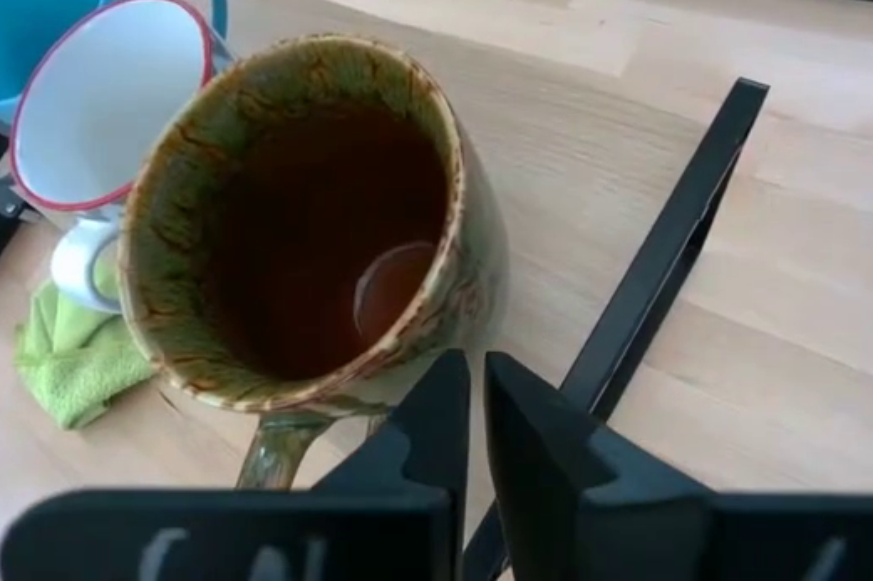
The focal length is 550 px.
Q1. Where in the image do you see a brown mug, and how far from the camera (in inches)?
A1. 299,230, 7.9 inches

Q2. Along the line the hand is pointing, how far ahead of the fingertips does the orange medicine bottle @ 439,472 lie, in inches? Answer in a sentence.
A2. I can't tell, because I don't see any orange medicine bottle.

